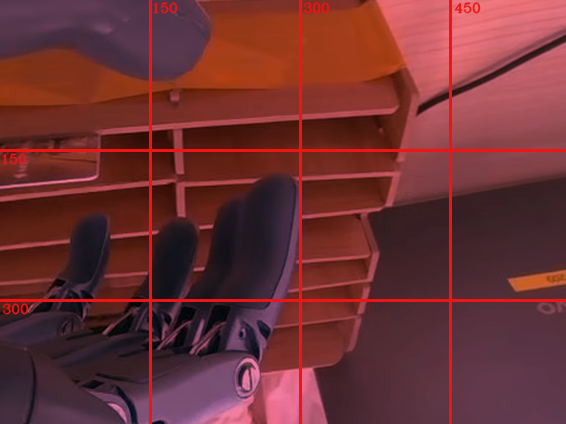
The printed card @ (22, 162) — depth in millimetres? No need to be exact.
183 millimeters
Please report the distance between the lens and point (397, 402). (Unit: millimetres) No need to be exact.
316 millimeters
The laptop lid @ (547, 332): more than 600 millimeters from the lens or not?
No
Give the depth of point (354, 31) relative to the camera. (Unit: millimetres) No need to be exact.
252 millimeters
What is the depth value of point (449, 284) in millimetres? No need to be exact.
386 millimeters
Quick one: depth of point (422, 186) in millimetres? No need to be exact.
441 millimeters
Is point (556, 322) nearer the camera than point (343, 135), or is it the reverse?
Point (343, 135)
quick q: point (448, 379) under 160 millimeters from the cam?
No
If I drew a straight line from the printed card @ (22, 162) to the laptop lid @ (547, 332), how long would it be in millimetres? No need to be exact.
315 millimeters
